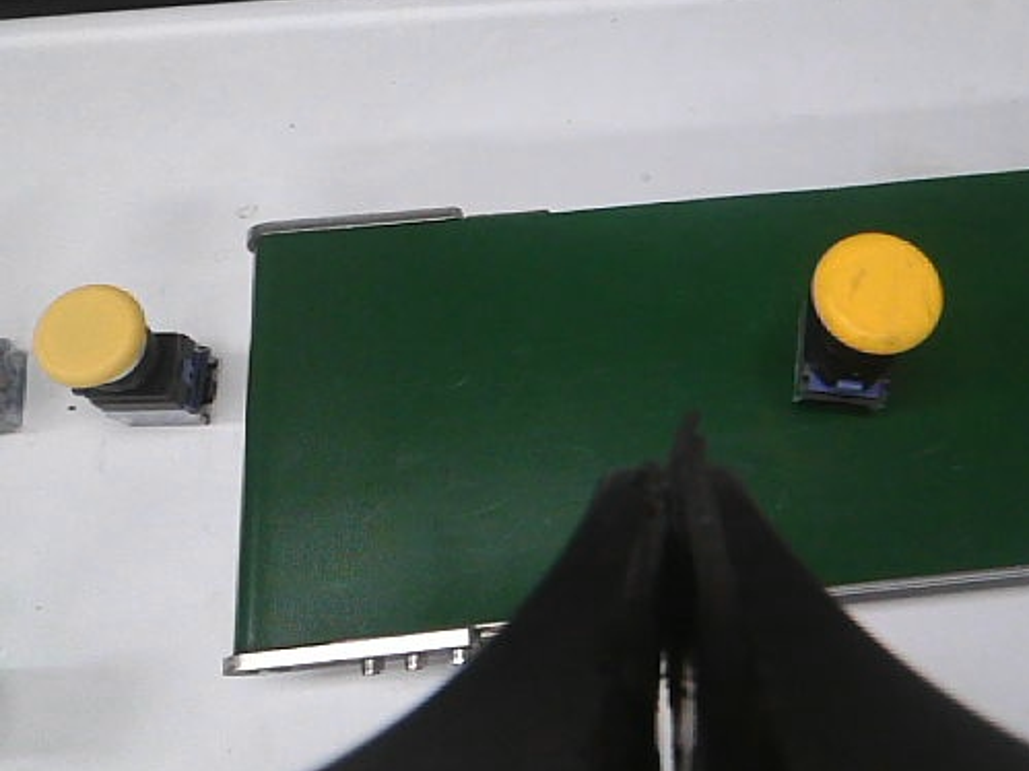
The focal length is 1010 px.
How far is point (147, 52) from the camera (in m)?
0.48
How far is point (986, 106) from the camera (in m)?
0.49
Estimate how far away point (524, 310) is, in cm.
37.1
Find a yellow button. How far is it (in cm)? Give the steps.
Pixel: (877, 293)
Endpoints: (813, 293), (941, 293)
Size in pixels = 941 − 813 = 128 px
True size ≈ 3.8 cm
Distance = focal length × true size ÷ size in pixels = 1010 × 3.8 ÷ 128 = 30.0 cm
